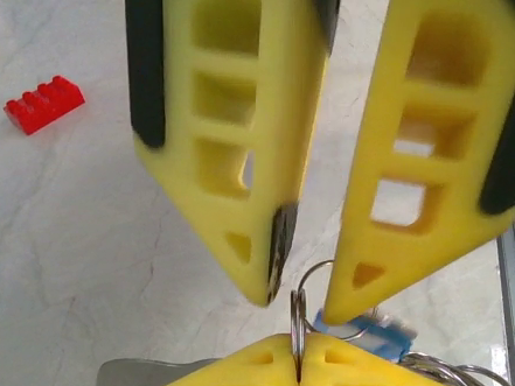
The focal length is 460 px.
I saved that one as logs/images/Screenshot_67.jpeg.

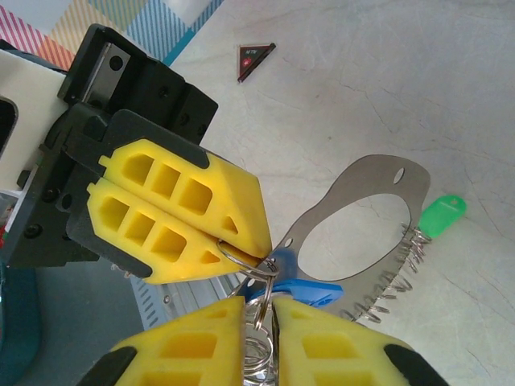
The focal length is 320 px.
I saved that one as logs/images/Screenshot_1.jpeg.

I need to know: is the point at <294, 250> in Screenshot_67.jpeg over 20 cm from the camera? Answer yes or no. Yes.
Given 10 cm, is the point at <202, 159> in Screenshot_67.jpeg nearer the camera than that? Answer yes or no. Yes.
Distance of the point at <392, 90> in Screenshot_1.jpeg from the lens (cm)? 31.5 cm.
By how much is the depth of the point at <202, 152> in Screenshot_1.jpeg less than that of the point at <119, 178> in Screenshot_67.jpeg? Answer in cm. 28.9 cm.
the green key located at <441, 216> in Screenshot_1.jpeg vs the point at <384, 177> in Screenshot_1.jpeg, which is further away The point at <384, 177> in Screenshot_1.jpeg.
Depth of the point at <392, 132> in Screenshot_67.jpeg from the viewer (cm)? 6.5 cm.
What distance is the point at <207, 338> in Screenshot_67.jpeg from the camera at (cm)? 28.9 cm.
